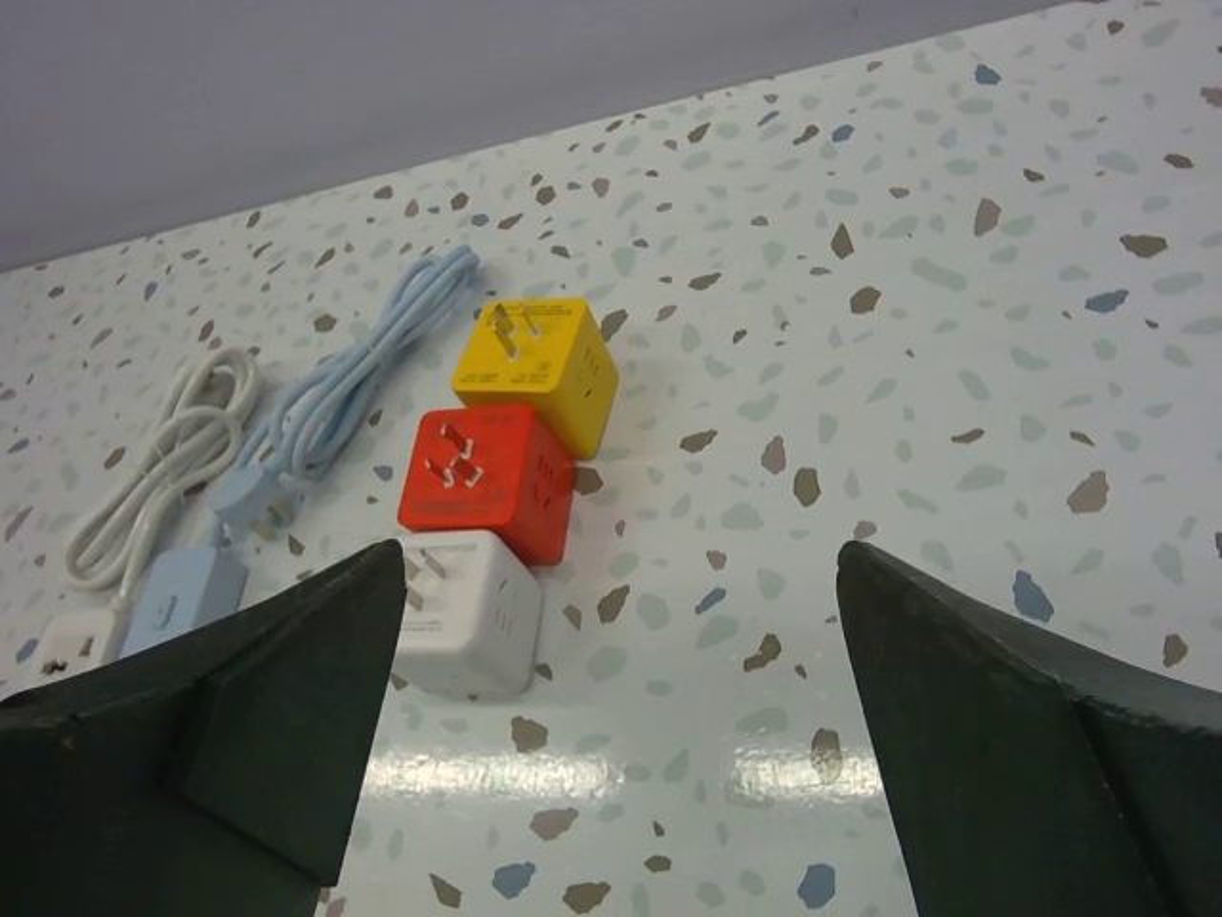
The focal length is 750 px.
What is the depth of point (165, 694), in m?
0.076
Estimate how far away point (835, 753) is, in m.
0.292
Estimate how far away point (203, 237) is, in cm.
63.0
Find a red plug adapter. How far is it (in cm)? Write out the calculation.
Position in the image: (489, 469)
Endpoints: (413, 456), (571, 495)
Apparent size = √((571 − 413)² + (495 − 456)²) = 163 px
Actual size ≈ 7.8 cm
Distance from the camera = focal length × actual size ÷ apparent size = 750 × 7.8 ÷ 163 = 35.9 cm
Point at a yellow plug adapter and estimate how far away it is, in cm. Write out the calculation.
Position in the image: (537, 352)
Endpoints: (475, 329), (613, 395)
Apparent size = √((613 − 475)² + (395 − 329)²) = 153 px
Actual size ≈ 7.9 cm
Distance from the camera = focal length × actual size ÷ apparent size = 750 × 7.9 ÷ 153 = 38.7 cm
